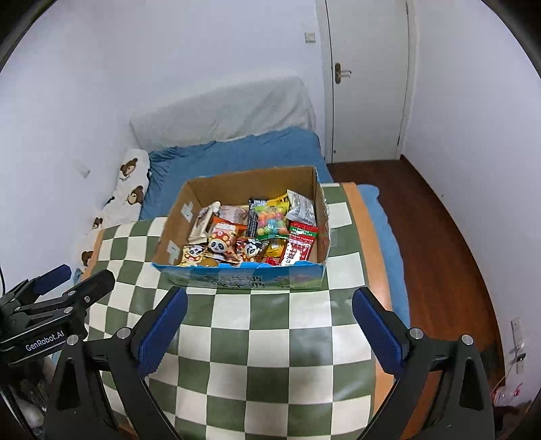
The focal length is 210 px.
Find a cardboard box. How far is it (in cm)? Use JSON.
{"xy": [243, 279], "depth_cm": 41.1}
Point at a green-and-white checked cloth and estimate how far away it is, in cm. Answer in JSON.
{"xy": [270, 355], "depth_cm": 36.8}
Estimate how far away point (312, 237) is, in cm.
47.7
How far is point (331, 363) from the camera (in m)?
0.34
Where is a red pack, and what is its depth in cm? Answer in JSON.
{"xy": [301, 242], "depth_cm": 47.5}
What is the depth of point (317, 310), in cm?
40.2
